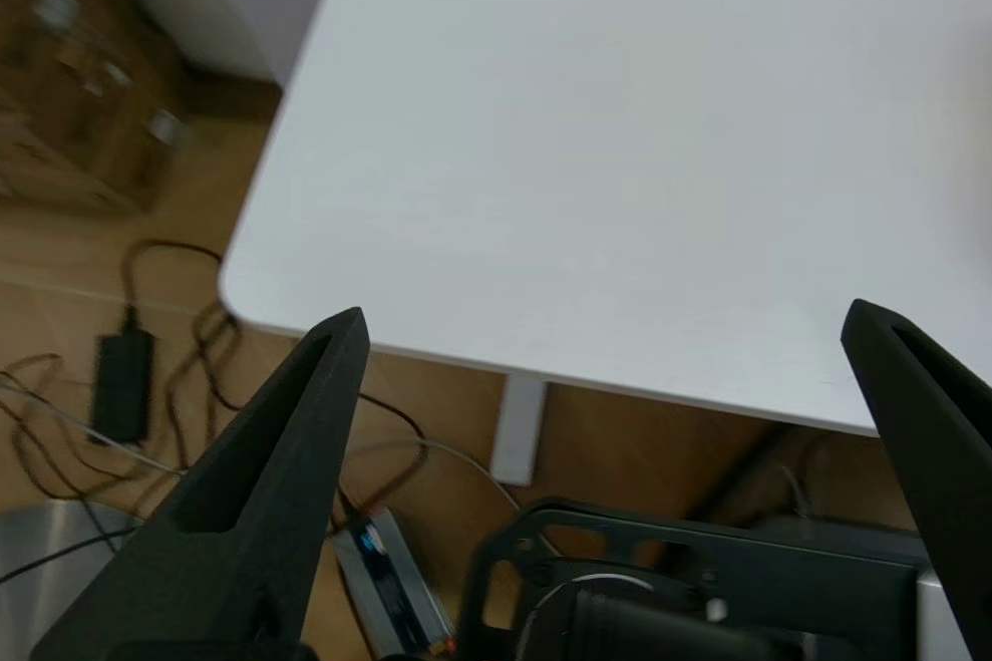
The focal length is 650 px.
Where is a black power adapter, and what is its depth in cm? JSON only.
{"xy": [121, 382], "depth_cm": 91.9}
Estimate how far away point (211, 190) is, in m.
1.008
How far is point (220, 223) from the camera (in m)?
0.994
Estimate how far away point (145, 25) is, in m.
0.919
